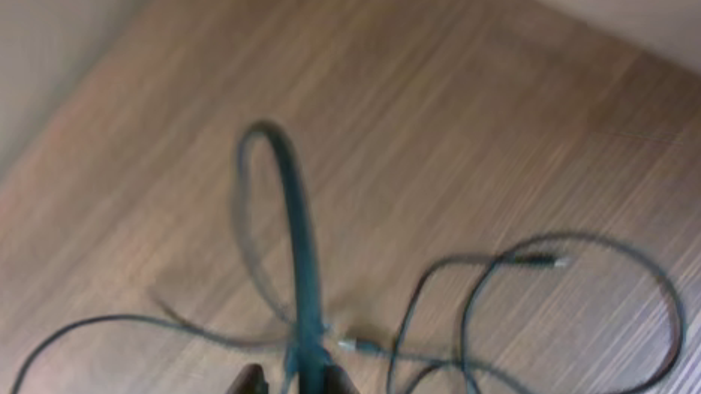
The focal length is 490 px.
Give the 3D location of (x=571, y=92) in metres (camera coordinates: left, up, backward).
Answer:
(-0.164, 0.078, -0.385)

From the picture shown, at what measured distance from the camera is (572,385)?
0.331m

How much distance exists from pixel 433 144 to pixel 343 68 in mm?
100

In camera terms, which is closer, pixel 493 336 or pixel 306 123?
pixel 493 336

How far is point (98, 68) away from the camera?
17.42 inches

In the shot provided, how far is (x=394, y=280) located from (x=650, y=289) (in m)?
0.167

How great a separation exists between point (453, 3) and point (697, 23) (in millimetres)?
165

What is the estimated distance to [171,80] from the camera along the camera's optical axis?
42.9 cm

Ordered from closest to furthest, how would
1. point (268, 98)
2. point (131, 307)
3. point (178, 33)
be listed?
point (131, 307) < point (268, 98) < point (178, 33)

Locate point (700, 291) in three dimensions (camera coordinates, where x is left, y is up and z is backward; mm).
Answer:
(-225, -62, -339)

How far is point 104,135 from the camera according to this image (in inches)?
16.62

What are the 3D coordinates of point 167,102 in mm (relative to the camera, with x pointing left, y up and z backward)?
(166, 85, -423)

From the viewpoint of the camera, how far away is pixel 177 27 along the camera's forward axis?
1.456 feet

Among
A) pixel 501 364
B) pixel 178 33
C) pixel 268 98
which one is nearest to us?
pixel 501 364

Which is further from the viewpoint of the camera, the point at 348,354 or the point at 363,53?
the point at 363,53

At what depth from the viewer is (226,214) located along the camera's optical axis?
0.389 meters

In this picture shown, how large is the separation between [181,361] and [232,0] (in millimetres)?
321

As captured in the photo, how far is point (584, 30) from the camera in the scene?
39.8cm

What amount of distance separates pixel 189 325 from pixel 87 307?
0.308ft

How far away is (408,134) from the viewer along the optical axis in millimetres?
390

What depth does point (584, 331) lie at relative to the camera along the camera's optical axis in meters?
0.339

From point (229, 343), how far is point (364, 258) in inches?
4.80

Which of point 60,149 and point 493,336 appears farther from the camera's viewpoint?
point 60,149
